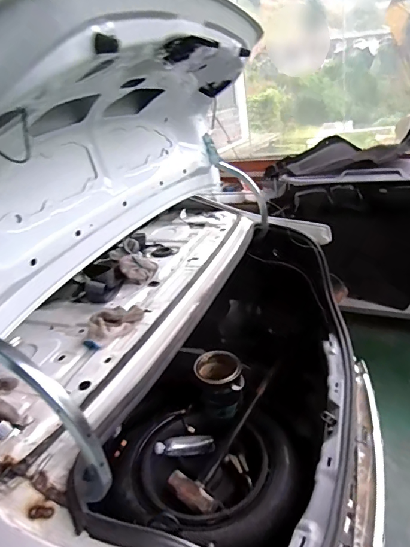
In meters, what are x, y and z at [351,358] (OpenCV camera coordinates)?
(0.454, 0.262, 1.270)

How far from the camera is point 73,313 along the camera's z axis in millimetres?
989

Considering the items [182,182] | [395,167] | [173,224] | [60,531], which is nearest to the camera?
[60,531]

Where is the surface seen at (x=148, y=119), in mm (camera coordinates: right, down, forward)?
(-165, -444, 1138)

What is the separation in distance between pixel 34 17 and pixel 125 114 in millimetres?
677

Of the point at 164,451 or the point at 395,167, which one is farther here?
the point at 395,167

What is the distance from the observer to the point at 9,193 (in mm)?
719

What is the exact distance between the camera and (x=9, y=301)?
68.1 centimetres

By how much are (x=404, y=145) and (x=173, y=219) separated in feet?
5.65

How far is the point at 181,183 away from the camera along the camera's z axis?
1.30 meters

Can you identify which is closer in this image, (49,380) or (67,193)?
(49,380)

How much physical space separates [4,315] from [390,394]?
200.2cm

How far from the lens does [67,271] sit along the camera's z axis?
0.83m

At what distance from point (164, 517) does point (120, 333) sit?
0.53m

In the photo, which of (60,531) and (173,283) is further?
(173,283)

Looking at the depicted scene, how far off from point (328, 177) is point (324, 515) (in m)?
2.06

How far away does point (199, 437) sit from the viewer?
1.41 meters

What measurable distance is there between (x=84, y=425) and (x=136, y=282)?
54.1 centimetres

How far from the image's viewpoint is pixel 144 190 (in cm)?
110.1

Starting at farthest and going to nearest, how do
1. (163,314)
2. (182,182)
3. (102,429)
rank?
(182,182), (163,314), (102,429)

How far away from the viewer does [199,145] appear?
135.1 cm

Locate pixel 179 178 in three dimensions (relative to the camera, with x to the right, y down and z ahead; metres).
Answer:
(-0.081, -0.305, 1.270)

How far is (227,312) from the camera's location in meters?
1.75
